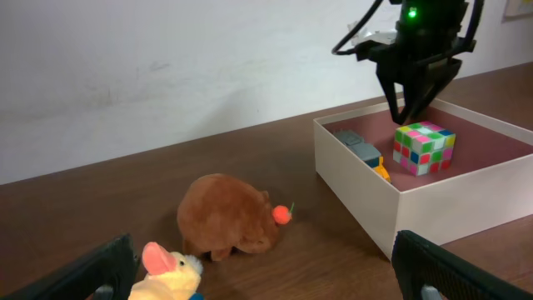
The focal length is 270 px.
In the horizontal range covered by the yellow plush @ (171, 282) and the cube @ (425, 142), is the yellow plush @ (171, 282) at the right or left end?
a) left b) right
a)

If a radar at the camera scanned the scene, which of the cube @ (425, 142) or the yellow plush @ (171, 282) would give the longer echo delay?
a) the yellow plush b) the cube
b)

To reach the brown plush @ (225, 209) starting at the cube @ (425, 142), which would be the wrong way to move in the image, left or right?
a) right b) left
a)

